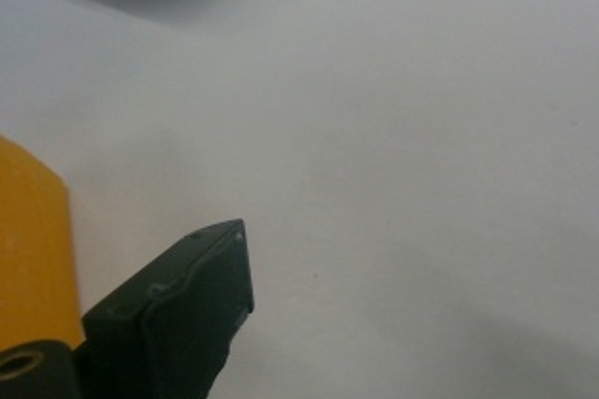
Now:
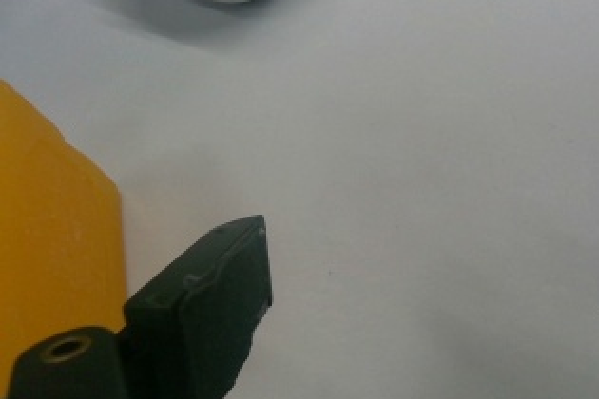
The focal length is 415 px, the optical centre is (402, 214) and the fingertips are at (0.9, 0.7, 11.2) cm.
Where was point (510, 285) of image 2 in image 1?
[516, 285]
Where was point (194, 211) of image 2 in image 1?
[155, 206]
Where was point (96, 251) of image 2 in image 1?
[35, 259]
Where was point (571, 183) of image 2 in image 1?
[575, 171]
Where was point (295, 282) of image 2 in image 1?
[277, 285]
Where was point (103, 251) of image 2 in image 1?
[46, 258]
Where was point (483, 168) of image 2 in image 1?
[480, 155]
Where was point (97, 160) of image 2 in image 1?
[37, 151]
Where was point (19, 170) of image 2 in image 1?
out of view
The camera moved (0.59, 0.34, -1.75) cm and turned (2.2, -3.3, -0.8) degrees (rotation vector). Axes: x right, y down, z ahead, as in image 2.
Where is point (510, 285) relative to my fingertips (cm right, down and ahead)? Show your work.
Match in image 1: (516, 285)
Lens distortion: small
Corrected for the turn = (516, 285) rotated by (-2.2, 3.3, 0.8) degrees = (542, 305)
Disparity in x = 542 - 510 = 32 px
Pixels from centre = 542 - 402 = 140 px
Depth = (focal length × move right - pixels from centre × move ahead) / disparity = (415 × 0.59 - 140 × (-1.75)) / 32 = (244.85 - (-245)) / 32 = 489.85 / 32 = 15.3 cm
Right of the camera = (x - centre x) × depth / focal length = (510 - 402) × 15.3 / 415 = 4.0 cm
Down from the camera = (y - centre y) × depth / focal length = (285 - 214) × 15.3 / 415 = 2.6 cm
Offset = (right, down, depth) - fingertips = (4.0, 2.6, 15.3) - (0.9, 0.7, 11.2) = (3.1, 1.9, 4.1) cm
Between the fingers? no
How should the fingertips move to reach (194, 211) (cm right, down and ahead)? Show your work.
Match in image 1: (155, 206)
Lens distortion: small, but there's too little parallax to triangulate reliably
Estimated depth ≈ 17.8 cm
Right of the camera = (x - centre x) × depth / focal length = (194 - 402) × 17.8 / 415 = -8.9 cm
Down from the camera = (y - centre y) × depth / focal length = (211 - 214) × 17.8 / 415 = -0.1 cm
Offset = (right, down, depth) - fingertips = (-8.9, -0.1, 17.8) - (0.9, 0.7, 11.2) = (-9.8, -0.8, 6.6) cm
Between the fingers? no
